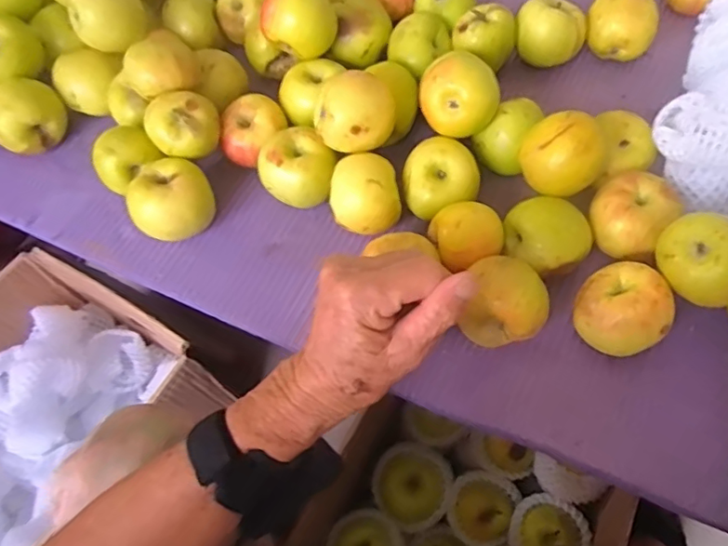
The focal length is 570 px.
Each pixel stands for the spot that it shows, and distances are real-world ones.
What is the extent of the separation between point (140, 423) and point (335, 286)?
18.3 cm

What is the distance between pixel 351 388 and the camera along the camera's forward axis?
0.309m

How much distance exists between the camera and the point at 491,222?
1.350 ft

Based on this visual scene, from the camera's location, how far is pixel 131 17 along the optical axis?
20.75 inches

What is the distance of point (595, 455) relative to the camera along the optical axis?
36.2 cm

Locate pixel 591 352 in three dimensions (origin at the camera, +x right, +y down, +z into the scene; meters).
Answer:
(0.168, 0.058, 0.399)

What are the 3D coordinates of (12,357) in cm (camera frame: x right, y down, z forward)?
(-39.5, 9.7, 67.5)

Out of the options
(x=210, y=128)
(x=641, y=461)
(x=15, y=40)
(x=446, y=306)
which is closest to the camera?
(x=446, y=306)

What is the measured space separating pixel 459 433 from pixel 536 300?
33.7cm

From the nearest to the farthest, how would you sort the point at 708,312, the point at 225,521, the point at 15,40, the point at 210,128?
the point at 225,521 → the point at 708,312 → the point at 210,128 → the point at 15,40

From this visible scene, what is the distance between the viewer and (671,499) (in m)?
0.338

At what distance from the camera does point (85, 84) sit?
1.748ft

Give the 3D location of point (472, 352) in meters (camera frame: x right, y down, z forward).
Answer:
(0.082, 0.059, 0.411)

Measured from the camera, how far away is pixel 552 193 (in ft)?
1.327

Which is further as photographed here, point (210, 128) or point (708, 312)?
point (210, 128)

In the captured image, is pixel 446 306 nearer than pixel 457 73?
Yes

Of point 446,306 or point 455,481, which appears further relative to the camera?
point 455,481

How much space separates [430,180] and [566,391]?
0.186m

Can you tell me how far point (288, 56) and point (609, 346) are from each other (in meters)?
0.381

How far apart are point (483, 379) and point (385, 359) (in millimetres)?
131

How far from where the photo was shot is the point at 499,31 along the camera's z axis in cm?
49.5

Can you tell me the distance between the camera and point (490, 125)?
1.471ft

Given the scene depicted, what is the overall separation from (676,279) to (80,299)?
29.02 inches
